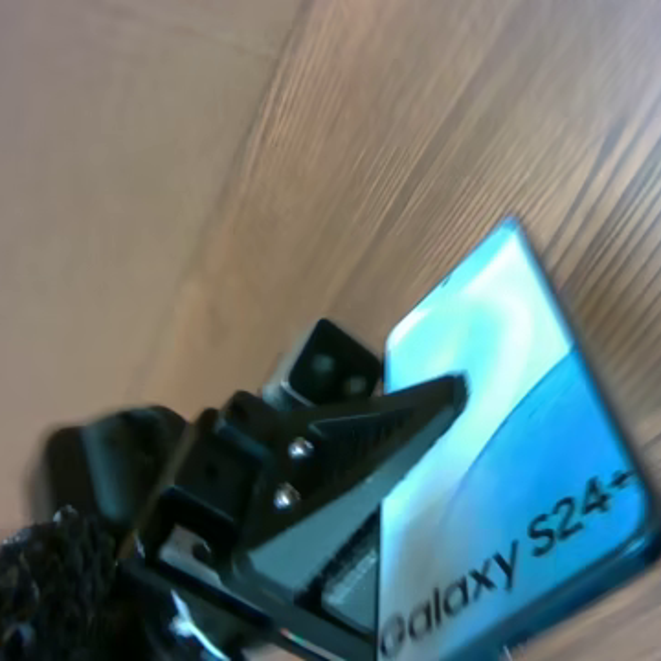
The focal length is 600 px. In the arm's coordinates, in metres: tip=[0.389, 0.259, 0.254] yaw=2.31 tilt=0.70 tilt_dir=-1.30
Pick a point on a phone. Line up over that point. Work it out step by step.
Phone: pixel (526, 520)
Going straight down, the gripper lands at: (547, 453)
Error right in the image ≈ 0.000 m
Error up in the image ≈ -0.013 m
Image right, in the arm's axes = (cos(yaw), sin(yaw)) = (cos(2.31), sin(2.31)) = (-0.674, 0.739)
Image up, in the arm's axes = (-sin(yaw), cos(yaw)) = (-0.739, -0.674)
Move = error right * image right + error up * image up = 0.000 * (-0.674, 0.739) + (-0.013) * (-0.739, -0.674) = (0.010, 0.009) m
Goal = tip + move = (0.389, 0.259) + (0.010, 0.009) = (0.399, 0.268) m
Distance to move = sqrt(0.010^2 + 0.009^2) = 0.013 m
Lined up to begin with (within 0.02 m)? 0.013 < 0.02, so yes
